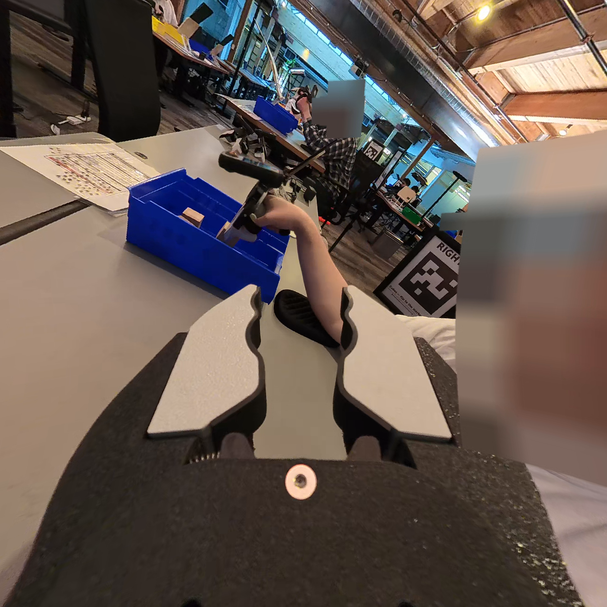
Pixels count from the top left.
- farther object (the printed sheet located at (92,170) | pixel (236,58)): pixel (236,58)
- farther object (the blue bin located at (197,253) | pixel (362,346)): the blue bin located at (197,253)
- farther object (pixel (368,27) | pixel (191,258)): pixel (368,27)
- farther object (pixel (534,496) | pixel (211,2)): pixel (211,2)
